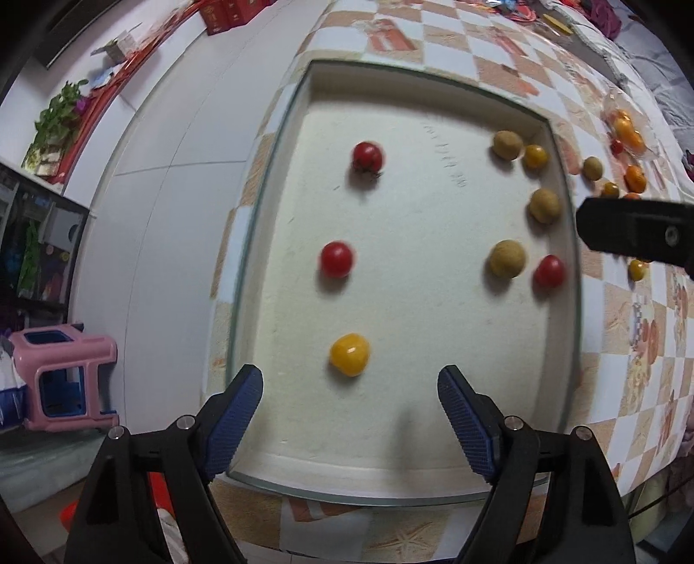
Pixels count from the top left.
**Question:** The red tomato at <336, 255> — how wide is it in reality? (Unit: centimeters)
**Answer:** roughly 1.8 cm

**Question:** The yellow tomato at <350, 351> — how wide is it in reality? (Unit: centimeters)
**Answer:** roughly 2.1 cm

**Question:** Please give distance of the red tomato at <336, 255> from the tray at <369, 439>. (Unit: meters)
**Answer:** roughly 0.112 m

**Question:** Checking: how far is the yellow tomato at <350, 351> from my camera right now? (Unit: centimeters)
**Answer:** roughly 13.7 cm

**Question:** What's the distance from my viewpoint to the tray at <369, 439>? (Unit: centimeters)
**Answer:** roughly 14.8 cm

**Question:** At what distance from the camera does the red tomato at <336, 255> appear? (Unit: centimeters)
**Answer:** roughly 14.2 cm

